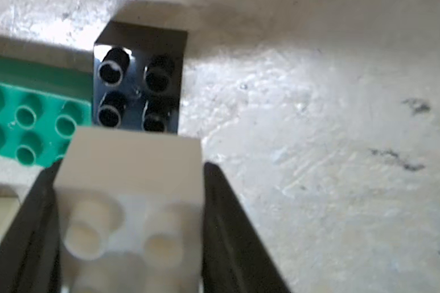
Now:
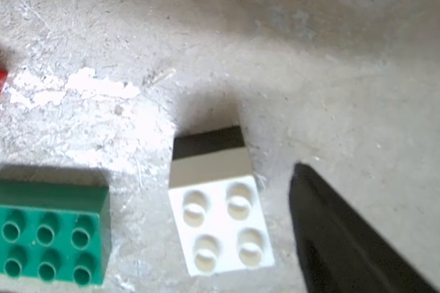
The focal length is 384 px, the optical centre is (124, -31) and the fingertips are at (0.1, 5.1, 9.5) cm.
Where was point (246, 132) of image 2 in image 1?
out of view
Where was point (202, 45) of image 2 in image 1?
out of view
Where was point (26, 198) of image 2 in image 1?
out of view
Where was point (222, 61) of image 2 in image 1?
out of view
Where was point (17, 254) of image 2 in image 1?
out of view
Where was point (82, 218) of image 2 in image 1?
[67, 104]
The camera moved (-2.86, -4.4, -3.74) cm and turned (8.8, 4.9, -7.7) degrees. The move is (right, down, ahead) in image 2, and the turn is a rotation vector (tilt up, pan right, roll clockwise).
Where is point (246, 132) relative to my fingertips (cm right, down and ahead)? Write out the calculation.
Match in image 1: out of view, so can't triangulate
Depth ≈ 17.5 cm
Right of the camera ≈ 5.6 cm
Down from the camera ≈ 6.9 cm
From the fingertips = (right, down, depth) - fingertips = (5.6, 6.9, 17.5) - (0.1, 5.1, 9.5) = (5.5, 1.8, 8.0) cm
Would closing now pinch that exact spot? no
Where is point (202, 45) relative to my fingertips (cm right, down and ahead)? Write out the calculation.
Match in image 1: out of view, so can't triangulate
Depth ≈ 17.6 cm
Right of the camera ≈ 3.6 cm
Down from the camera ≈ 3.3 cm
From the fingertips = (right, down, depth) - fingertips = (3.6, 3.3, 17.6) - (0.1, 5.1, 9.5) = (3.5, -1.8, 8.1) cm
Would closing now pinch that exact spot? no
